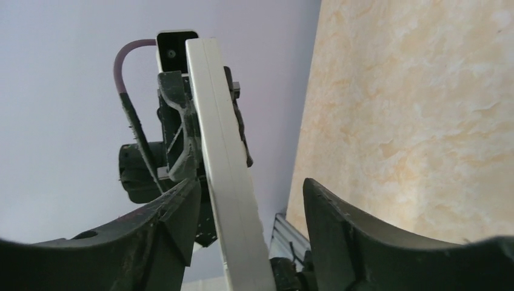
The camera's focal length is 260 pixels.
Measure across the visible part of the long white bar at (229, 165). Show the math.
Real size ≈ 2.0 cm
Opposite edges: (206, 170), (245, 162)
Size in the image = √((245 − 206)² + (170 − 162)²) = 40 px
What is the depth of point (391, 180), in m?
0.42
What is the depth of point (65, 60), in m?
0.60
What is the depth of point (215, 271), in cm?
76.8
